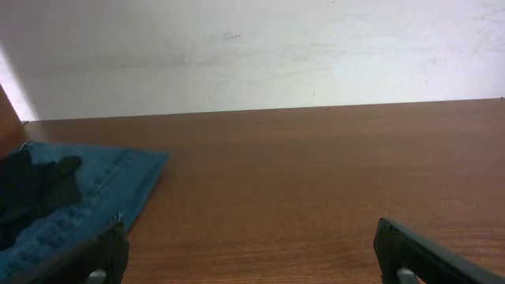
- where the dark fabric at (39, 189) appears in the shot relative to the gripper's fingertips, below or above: Above
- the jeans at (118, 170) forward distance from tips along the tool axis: 0.232 metres
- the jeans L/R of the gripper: Left
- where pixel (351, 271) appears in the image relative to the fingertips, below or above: Below
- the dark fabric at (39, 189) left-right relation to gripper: Left
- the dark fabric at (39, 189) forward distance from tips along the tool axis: 0.170 metres
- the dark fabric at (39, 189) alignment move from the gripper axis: 0.248 metres left / 0.107 metres down
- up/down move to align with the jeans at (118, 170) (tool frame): 0.121 metres down
